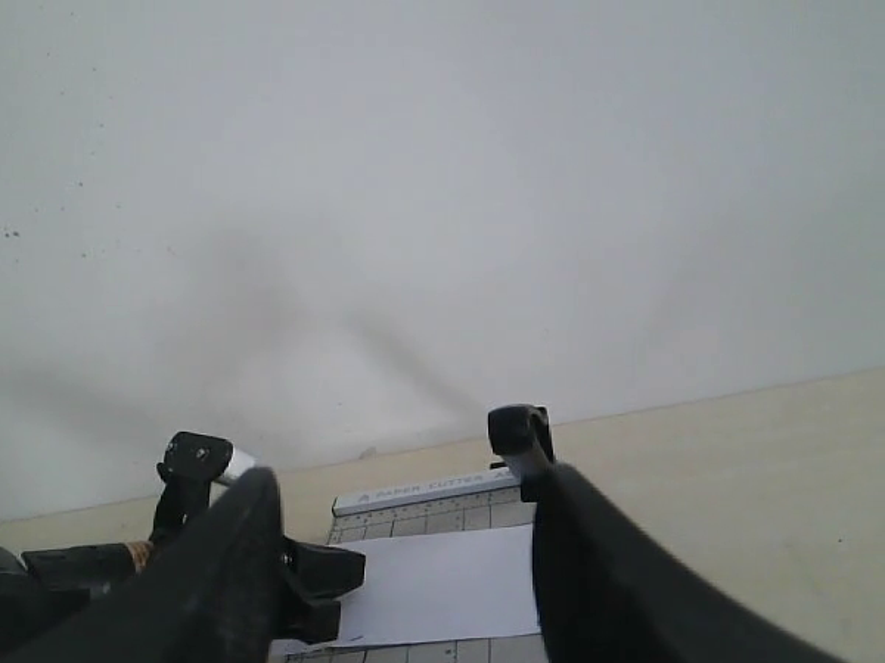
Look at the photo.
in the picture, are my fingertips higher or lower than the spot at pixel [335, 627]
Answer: higher
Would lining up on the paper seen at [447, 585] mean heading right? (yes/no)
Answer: yes
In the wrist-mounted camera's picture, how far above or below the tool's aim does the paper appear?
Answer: down: 10.6 inches
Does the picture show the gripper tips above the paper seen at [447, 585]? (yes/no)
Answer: yes
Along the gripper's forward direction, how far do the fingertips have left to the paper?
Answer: around 11.8 inches
